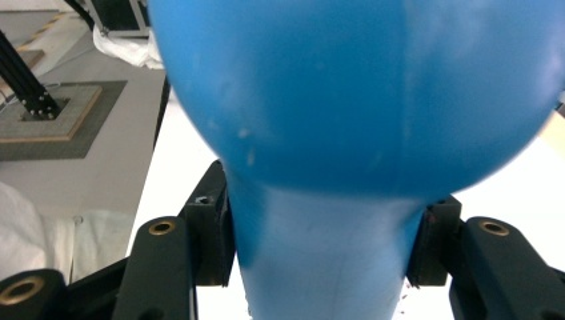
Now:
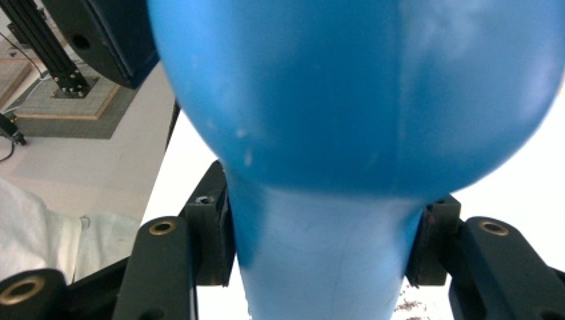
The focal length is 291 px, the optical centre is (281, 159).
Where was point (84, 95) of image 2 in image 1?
[54, 116]
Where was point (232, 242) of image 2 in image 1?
on the gripper
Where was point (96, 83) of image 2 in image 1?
[66, 104]
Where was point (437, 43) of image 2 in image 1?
moved
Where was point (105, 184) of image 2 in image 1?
[83, 203]
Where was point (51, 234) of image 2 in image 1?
[47, 229]
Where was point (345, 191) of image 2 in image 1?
on the gripper
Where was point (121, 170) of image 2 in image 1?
[99, 187]
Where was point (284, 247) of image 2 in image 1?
moved
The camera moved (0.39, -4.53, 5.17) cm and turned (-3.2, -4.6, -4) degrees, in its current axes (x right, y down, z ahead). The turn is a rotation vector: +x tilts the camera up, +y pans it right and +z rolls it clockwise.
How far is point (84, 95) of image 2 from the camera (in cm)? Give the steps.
Same point in image 1: (54, 116)
Lens distortion: small
Without the rotation = (54, 116) rotated by (3.2, 4.6, 4) degrees = (91, 88)
Parallax in x = 91 - 84 = 7 px, too small to triangulate
Depth by eye ≈ 146.1 cm
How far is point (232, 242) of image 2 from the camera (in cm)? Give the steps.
Same point in image 1: it moves with the camera, so can't triangulate
Depth by eye ≈ 8.2 cm
